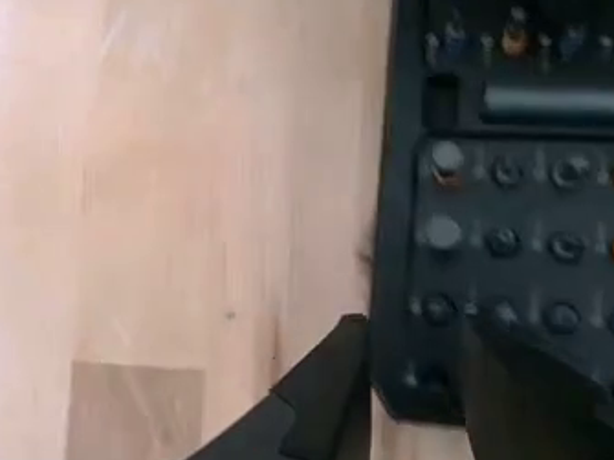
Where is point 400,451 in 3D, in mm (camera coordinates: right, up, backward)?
(27, -63, -163)

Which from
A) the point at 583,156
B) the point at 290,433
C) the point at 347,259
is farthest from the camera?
the point at 347,259

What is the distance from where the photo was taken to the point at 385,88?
0.17 m

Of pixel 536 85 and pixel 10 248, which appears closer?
pixel 536 85

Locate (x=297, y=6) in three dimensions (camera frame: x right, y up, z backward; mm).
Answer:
(-2, 72, -194)

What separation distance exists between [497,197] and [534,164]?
0.01 meters

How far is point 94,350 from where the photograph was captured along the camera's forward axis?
0.19 m

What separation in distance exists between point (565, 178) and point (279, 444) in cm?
11.7

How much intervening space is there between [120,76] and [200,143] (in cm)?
3.9

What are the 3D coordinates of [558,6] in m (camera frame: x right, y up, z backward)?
(0.066, 0.059, -0.152)

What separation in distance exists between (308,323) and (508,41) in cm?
9.6

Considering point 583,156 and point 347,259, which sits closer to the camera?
point 583,156

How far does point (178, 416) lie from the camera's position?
181 mm

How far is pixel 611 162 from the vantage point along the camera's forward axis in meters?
0.15

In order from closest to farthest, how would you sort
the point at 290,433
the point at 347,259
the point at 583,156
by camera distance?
the point at 290,433, the point at 583,156, the point at 347,259

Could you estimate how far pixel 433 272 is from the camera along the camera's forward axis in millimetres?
153

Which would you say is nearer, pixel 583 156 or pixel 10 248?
pixel 583 156

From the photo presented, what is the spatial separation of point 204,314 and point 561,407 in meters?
0.13

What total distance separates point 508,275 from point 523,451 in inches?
3.21

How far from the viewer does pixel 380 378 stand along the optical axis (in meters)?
0.15

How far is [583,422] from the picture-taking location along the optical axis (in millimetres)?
63

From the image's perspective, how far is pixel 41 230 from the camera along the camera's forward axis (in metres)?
0.20

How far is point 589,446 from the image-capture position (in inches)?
2.31
